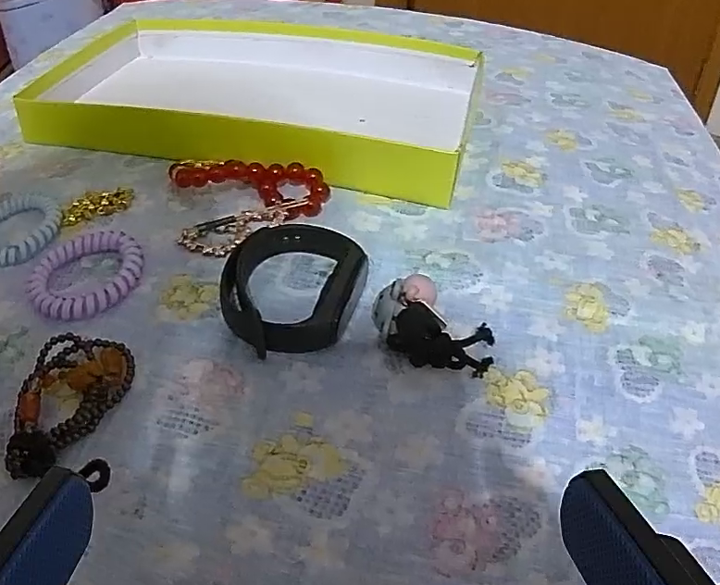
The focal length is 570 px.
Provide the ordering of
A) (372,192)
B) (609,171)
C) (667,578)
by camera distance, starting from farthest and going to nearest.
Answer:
(609,171), (372,192), (667,578)

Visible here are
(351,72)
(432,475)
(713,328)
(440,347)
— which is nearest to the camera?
(432,475)

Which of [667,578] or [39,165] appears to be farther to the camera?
[39,165]

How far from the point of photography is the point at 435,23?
0.507m

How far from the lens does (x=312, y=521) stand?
6.51 inches

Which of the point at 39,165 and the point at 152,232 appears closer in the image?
the point at 152,232

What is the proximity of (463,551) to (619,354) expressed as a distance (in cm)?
11.2

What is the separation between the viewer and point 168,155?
0.306 meters

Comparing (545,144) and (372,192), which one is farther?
(545,144)

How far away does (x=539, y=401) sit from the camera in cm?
20.3

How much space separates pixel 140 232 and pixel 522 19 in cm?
109.4

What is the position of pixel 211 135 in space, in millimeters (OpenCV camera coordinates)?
(-78, -84, 290)

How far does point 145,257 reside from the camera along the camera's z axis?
0.810ft

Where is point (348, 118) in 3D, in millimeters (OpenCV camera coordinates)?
(-6, -108, 343)

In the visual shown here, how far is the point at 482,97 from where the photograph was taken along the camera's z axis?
1.263ft

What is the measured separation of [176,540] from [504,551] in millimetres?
102

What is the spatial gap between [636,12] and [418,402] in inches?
50.19

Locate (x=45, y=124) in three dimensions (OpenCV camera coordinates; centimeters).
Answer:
(-19.8, -11.0, 31.2)

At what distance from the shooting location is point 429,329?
20.7cm

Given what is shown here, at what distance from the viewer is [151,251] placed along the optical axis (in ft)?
0.818

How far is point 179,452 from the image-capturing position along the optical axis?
0.585 feet

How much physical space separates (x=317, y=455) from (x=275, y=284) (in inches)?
3.28
